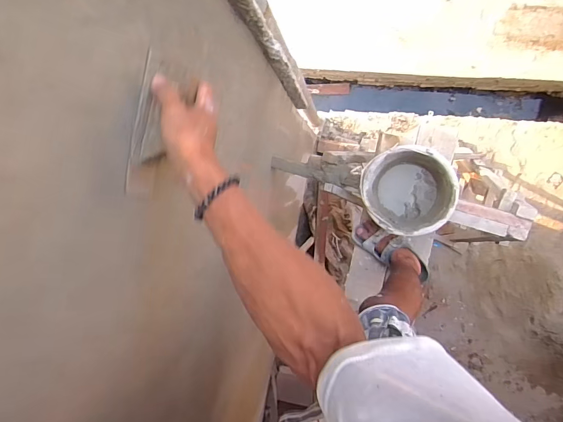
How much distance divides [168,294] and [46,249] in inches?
13.00

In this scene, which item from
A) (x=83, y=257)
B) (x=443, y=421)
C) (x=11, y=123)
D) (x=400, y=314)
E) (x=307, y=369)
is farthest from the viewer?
(x=400, y=314)

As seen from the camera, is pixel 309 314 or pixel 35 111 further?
pixel 309 314

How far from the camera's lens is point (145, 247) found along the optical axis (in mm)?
539

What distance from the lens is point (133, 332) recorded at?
0.553 meters

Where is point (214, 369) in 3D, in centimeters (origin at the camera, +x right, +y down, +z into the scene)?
(-18.1, 43.3, 108.1)

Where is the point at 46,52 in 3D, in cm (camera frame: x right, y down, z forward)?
(-17.3, -11.7, 30.0)

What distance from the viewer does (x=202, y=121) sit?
432mm

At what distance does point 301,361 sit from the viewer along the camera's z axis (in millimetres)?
369

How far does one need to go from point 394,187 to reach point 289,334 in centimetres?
100.2

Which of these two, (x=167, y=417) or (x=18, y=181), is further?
(x=167, y=417)

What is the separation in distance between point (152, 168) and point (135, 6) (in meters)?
0.177

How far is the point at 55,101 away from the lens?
319 mm

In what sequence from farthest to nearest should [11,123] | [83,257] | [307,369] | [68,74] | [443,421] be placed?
[83,257] → [307,369] → [68,74] → [11,123] → [443,421]

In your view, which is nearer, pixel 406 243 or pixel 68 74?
pixel 68 74

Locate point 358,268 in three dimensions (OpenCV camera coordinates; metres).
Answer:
(0.256, 0.190, 1.262)

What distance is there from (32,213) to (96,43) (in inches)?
6.16

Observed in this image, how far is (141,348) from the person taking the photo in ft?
1.933

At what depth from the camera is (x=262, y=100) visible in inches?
42.32

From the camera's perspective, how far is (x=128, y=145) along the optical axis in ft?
1.418

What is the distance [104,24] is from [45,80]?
89 millimetres

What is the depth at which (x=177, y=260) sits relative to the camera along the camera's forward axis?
657mm

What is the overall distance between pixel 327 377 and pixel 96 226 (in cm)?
27.7
